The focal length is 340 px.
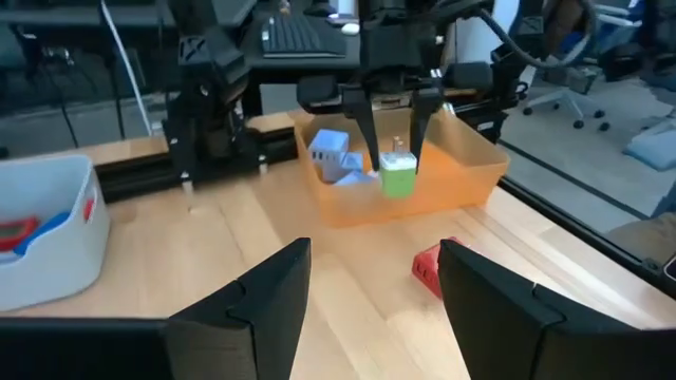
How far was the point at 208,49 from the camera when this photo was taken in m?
0.40

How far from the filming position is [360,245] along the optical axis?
39.4cm

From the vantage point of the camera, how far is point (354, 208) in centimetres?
40.3

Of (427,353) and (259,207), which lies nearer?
(427,353)

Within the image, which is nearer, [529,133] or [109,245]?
[109,245]

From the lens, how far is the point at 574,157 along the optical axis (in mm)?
2346

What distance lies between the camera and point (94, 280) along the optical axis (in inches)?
13.16

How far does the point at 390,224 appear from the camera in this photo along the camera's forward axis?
16.84 inches

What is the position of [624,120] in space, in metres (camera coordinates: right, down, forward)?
(2.357, -0.605, 2.811)

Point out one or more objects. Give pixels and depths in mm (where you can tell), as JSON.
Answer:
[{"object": "orange sheet", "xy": [464, 168]}, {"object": "green charger", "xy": [398, 173], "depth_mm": 345}]

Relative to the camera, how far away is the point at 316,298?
1.093 feet

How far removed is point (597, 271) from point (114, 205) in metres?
0.58

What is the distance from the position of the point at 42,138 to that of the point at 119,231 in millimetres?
2531

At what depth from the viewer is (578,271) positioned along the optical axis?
0.37 meters

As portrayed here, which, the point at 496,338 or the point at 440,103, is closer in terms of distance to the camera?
the point at 496,338

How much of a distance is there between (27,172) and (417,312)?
0.43 meters

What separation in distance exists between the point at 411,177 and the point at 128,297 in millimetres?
300

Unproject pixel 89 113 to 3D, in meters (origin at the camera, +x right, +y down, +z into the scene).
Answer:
(-1.909, -0.608, 2.562)
